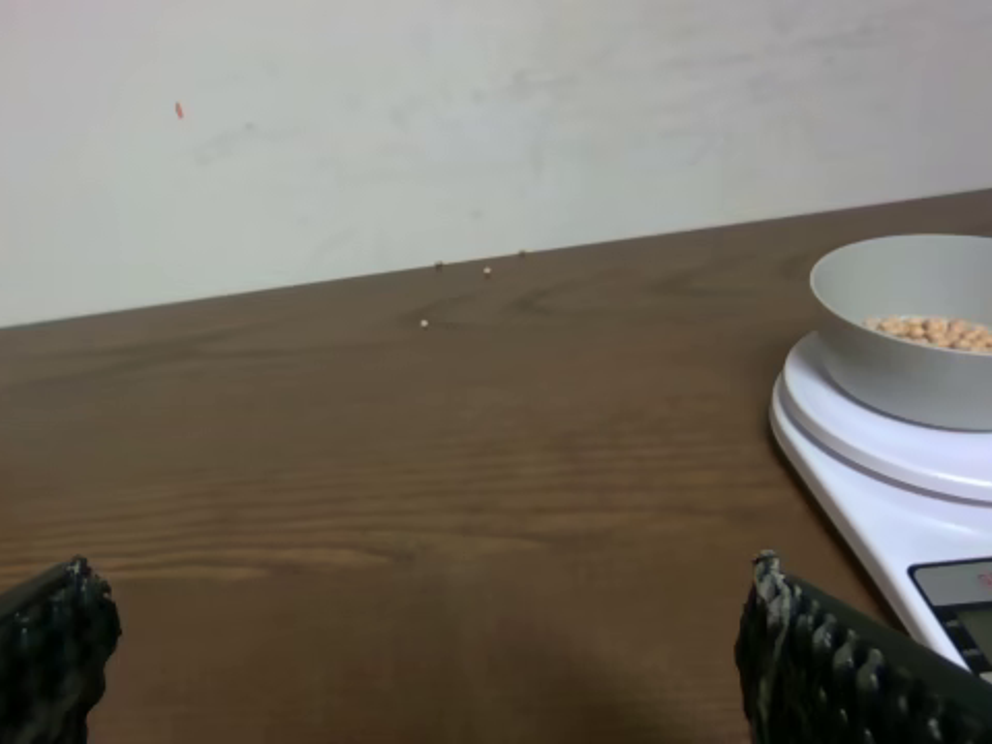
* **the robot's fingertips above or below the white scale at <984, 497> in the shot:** below
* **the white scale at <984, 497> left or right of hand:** right
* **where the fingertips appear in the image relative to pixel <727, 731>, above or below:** above
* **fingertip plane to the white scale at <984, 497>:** 5.7 inches
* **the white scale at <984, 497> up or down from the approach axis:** down
